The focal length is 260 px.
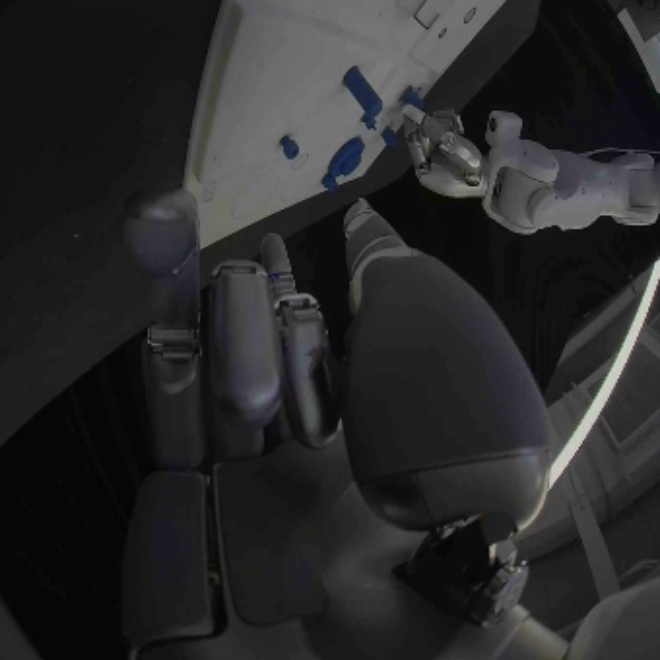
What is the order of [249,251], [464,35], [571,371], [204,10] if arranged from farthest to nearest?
[571,371] > [249,251] > [464,35] > [204,10]

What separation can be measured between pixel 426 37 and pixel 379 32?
0.272 ft

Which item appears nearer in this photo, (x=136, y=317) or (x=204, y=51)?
(x=204, y=51)

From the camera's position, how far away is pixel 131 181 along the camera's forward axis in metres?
0.14

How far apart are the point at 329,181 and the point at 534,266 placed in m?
0.80

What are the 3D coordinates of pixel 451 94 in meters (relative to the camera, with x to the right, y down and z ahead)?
(0.257, -0.394, 0.416)

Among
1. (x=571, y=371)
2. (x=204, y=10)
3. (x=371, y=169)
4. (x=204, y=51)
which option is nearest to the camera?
(x=204, y=10)

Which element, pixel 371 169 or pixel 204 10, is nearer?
pixel 204 10

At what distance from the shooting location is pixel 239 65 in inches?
4.15

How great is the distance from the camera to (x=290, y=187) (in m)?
0.30

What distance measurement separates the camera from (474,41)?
26.8cm

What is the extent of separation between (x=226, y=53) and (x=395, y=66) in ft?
0.67

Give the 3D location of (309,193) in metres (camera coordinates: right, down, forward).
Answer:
(-0.032, -0.163, 0.366)

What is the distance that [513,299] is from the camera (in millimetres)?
785

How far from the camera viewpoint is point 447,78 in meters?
0.34

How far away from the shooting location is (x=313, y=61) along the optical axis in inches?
5.37

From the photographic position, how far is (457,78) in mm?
360

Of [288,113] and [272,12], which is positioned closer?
[272,12]

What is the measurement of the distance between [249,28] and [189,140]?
82 millimetres

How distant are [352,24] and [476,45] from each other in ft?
1.11

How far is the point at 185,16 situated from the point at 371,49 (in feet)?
0.49

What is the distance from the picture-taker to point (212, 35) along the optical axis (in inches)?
3.77

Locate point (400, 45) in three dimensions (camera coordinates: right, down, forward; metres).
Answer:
(0.069, -0.224, 0.187)
